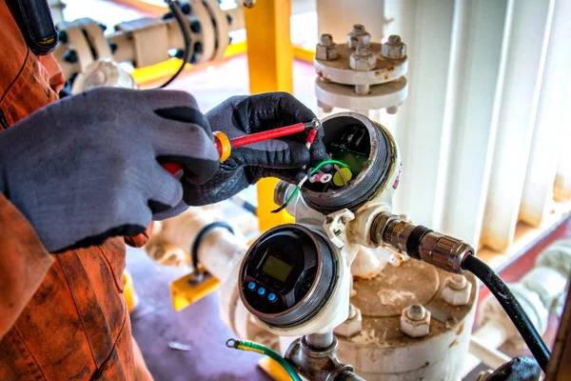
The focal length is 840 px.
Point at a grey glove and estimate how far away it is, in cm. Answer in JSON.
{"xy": [257, 153], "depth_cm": 81.6}
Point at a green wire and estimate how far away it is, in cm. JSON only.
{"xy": [310, 173], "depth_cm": 81.6}
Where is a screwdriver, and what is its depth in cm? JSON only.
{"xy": [254, 138], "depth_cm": 75.5}
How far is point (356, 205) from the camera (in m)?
0.82
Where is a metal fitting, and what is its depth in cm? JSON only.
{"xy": [421, 243], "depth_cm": 79.2}
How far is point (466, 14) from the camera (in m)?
1.10
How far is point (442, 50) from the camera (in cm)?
111.3
